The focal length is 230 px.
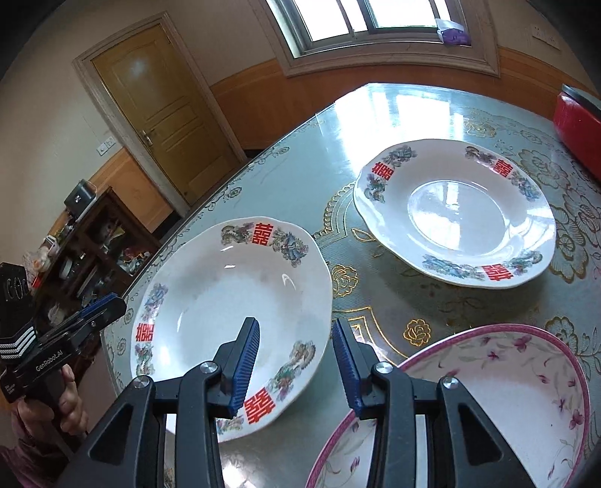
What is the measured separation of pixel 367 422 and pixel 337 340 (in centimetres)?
6.7

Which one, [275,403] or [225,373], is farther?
[275,403]

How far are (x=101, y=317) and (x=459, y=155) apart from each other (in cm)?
40.6

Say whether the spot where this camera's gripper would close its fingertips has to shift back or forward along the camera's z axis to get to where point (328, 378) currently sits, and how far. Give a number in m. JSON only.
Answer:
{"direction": "forward", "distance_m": 0.023}

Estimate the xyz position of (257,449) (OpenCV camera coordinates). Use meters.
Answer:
(-0.029, 0.142, 0.131)

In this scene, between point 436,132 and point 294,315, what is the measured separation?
37.2 centimetres

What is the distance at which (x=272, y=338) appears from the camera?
0.173 metres

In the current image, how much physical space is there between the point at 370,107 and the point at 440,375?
53.8 centimetres

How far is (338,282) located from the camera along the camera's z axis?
19.7cm

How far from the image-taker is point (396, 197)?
0.679 feet

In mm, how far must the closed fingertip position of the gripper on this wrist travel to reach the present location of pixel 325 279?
41

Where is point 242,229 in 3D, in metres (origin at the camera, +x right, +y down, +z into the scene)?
(-0.054, -0.033, 0.228)

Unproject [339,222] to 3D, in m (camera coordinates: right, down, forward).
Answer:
(0.046, -0.042, 0.240)

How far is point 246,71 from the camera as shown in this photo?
1476mm

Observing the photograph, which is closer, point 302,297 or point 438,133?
point 302,297

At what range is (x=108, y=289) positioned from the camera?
1.559m

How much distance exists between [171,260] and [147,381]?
198 millimetres

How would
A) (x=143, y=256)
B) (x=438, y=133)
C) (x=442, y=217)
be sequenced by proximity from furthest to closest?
(x=143, y=256)
(x=438, y=133)
(x=442, y=217)

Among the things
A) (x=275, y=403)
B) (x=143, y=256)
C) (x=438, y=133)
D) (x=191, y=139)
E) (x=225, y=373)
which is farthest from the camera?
(x=191, y=139)

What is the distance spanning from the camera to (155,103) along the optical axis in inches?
62.67

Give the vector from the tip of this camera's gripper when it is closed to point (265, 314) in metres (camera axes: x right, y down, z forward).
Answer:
(-0.026, 0.007, 0.060)

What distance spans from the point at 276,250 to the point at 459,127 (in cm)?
39.8

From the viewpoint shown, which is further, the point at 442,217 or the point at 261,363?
the point at 442,217

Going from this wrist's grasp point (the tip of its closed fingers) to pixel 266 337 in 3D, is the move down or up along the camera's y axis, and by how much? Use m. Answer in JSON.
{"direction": "down", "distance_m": 0.024}

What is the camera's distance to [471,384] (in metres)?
0.103

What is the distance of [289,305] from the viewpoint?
6.95 inches

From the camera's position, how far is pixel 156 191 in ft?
6.359
